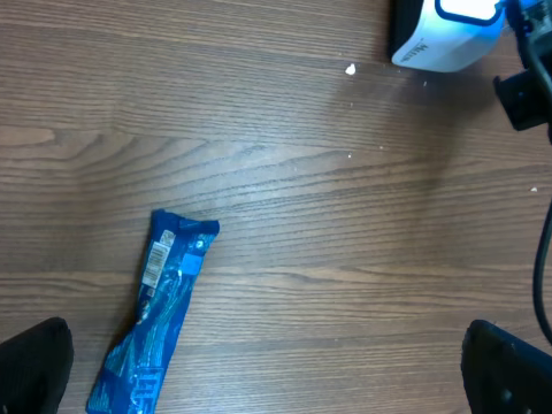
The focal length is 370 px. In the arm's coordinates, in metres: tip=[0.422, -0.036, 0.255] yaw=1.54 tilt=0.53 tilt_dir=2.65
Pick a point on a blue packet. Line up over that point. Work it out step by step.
Blue packet: at (129, 383)
Where the gripper would land: (194, 250)
Gap right in the image ≈ -0.053 m
Gap up in the image ≈ -0.111 m
Image right, in the arm's axes = (cos(yaw), sin(yaw)) = (cos(1.54), sin(1.54)) = (0.031, 1.000)
Image up, in the arm's axes = (-sin(yaw), cos(yaw)) = (-1.000, 0.031)
Move = gap right * image right + gap up * image up = -0.053 * (0.031, 1.000) + (-0.111) * (-1.000, 0.031) = (0.109, -0.056) m
Goal = tip + move = (0.422, -0.036) + (0.109, -0.056) = (0.531, -0.092) m
Length of the move = sqrt(0.109^2 + (-0.056)^2) = 0.123 m
Lined up before moving (within 0.02 m)? 0.123 >= 0.02, so no
